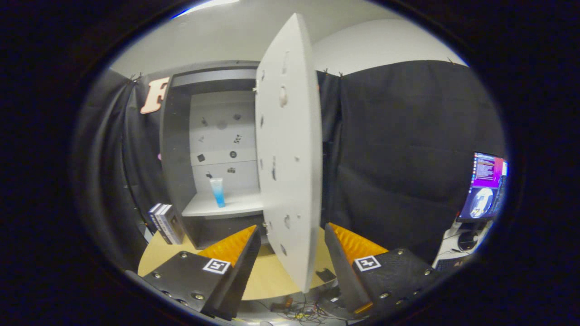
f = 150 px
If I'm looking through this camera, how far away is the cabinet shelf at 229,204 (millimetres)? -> It's about 550 millimetres away.
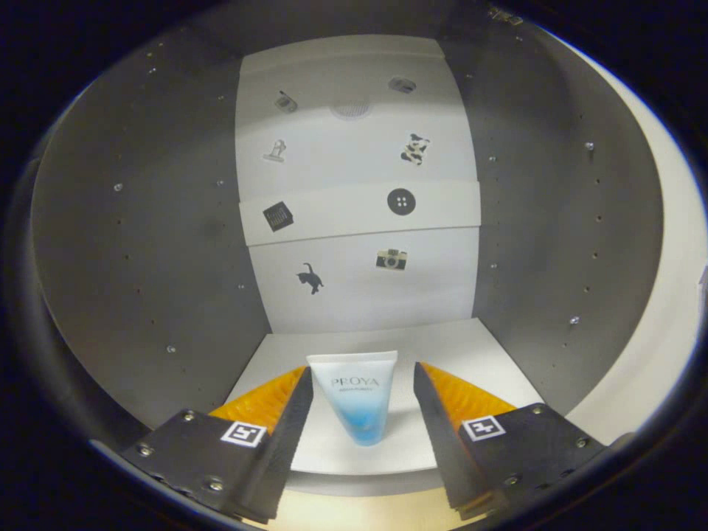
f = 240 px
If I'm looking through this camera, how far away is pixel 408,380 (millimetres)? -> It's about 241 millimetres away.
